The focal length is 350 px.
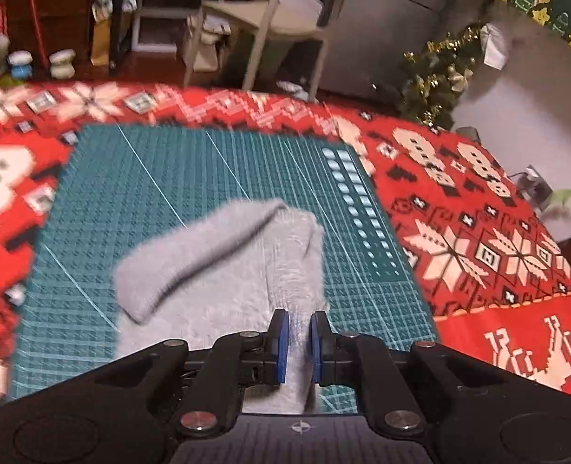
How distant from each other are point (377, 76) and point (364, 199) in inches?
60.42

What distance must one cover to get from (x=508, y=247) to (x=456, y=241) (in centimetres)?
9.0

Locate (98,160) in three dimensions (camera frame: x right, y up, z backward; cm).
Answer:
(-16.7, 6.4, -27.2)

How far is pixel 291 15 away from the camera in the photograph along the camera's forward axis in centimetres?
108.0

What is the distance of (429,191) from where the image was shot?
379 mm

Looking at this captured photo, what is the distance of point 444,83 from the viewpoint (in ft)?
4.354

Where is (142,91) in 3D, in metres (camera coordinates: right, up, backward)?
(-0.172, 0.168, -0.366)

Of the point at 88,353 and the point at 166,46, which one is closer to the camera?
the point at 88,353

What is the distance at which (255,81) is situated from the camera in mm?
1544

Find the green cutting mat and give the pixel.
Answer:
[154,192]

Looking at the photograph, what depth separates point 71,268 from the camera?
20.0 centimetres

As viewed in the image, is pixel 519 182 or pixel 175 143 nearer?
pixel 175 143

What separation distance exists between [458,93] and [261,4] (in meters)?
0.952

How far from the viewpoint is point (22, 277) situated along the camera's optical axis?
0.183 meters

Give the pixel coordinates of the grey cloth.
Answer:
(228,268)

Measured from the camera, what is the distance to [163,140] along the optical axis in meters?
0.313

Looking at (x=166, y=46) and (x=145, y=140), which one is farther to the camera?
(x=166, y=46)

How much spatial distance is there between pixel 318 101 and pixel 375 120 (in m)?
1.212

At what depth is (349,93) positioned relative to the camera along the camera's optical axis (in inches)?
65.60
